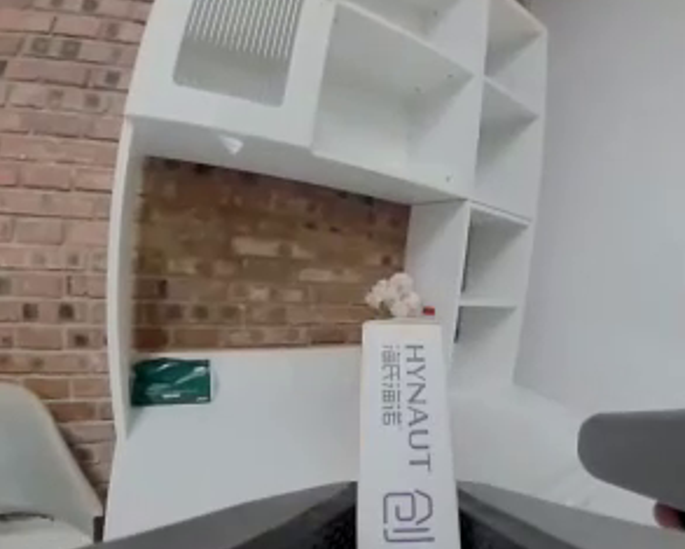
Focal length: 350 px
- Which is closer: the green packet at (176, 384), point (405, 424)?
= point (405, 424)
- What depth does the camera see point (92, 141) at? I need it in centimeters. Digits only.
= 71.2
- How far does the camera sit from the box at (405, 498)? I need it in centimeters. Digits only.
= 7.1
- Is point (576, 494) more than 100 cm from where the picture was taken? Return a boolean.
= false
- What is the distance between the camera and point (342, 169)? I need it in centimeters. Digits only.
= 72.6
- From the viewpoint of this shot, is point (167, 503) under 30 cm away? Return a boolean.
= false
